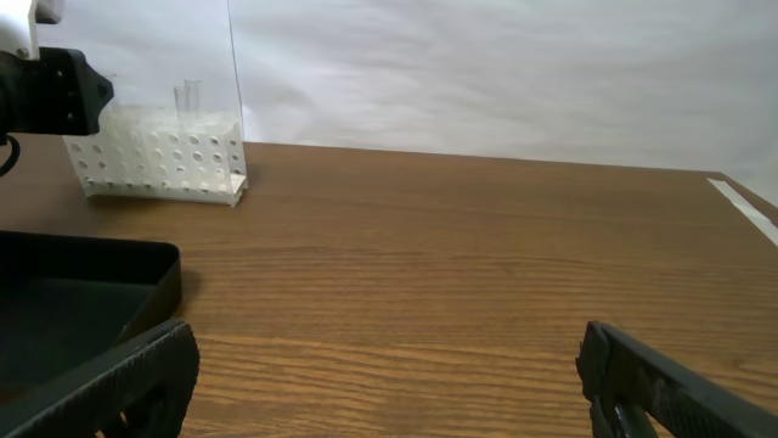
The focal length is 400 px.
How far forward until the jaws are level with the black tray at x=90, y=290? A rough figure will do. 19 centimeters.
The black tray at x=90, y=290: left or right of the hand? Left.
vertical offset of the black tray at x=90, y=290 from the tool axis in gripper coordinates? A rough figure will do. Down 14 centimeters.
